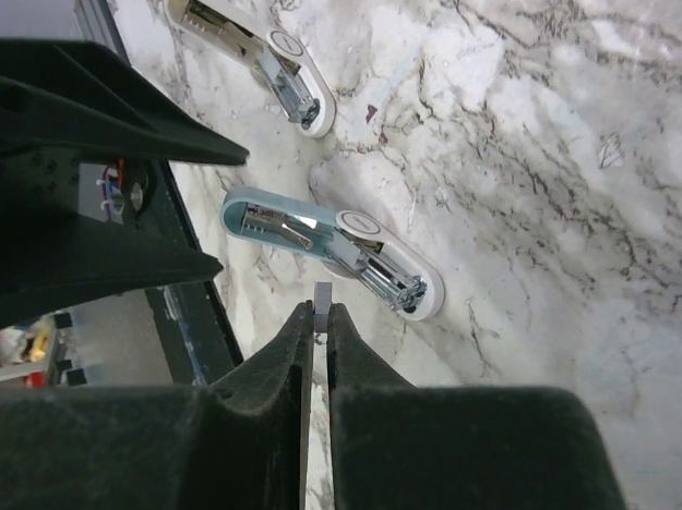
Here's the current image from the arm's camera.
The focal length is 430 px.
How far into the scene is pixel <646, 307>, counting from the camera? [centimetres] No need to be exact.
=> 14
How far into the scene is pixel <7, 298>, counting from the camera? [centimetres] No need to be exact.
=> 16
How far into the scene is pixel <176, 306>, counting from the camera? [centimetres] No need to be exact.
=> 42
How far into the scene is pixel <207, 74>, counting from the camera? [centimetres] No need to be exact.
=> 35
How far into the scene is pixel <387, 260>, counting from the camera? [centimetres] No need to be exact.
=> 20
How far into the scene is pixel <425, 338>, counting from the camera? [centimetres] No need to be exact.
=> 21
